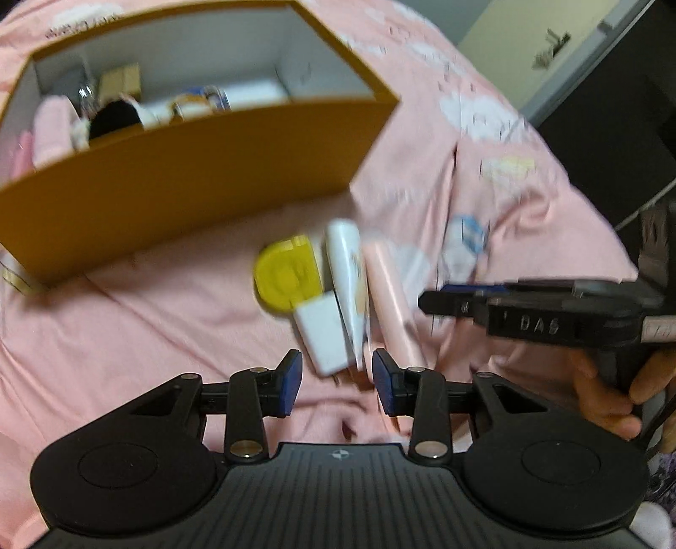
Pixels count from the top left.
**Question:** Estimate the white charger's real width, not how big it looks in the image.
A. 32 mm B. 20 mm
**Answer:** A.

**Question:** What would a ruler say the white charger is, lengthwise?
A. 58 mm B. 32 mm
**Answer:** A.

**Question:** Work out which of the white charger and the orange box is closer to the camera.
A. the white charger B. the orange box
**Answer:** B.

